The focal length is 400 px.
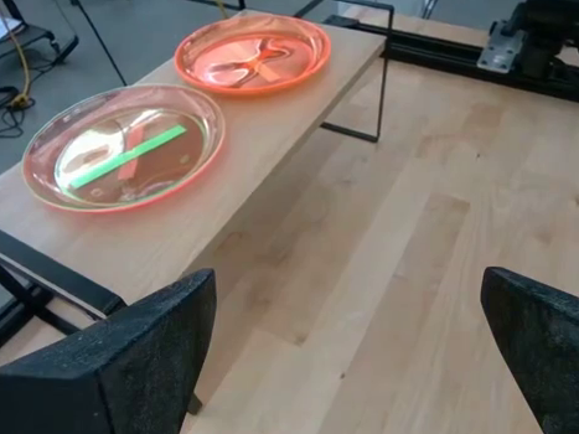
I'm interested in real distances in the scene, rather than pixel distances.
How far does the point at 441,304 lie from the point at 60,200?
0.339 metres

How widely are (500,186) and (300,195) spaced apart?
0.814 ft

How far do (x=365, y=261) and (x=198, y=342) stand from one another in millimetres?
344

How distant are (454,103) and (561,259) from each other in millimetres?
296

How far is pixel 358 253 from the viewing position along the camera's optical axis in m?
0.431

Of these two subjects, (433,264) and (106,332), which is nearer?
(106,332)

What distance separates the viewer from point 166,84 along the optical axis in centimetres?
38.0

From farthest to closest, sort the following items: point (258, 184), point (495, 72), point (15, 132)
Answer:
point (15, 132) > point (495, 72) > point (258, 184)

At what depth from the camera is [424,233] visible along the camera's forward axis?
1.451ft

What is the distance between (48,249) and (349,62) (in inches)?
12.55

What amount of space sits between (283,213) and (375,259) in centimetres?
12.2

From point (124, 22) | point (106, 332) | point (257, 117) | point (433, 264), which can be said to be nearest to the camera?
point (106, 332)

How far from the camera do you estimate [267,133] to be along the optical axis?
34.4cm

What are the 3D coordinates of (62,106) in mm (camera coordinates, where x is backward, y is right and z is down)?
(-2315, -1260, -618)

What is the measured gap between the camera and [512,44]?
64.7cm

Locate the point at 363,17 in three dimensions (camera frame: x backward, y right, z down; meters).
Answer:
(-0.784, 0.148, -0.392)

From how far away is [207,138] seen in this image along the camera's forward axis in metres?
0.336

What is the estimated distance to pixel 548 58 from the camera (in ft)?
1.916

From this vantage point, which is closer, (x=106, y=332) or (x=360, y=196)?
(x=106, y=332)

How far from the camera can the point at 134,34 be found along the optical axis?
2.809m

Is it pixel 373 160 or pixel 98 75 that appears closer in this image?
pixel 373 160

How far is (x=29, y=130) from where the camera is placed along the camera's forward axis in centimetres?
218.1

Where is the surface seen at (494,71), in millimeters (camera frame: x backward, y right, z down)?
(-625, 329, -234)
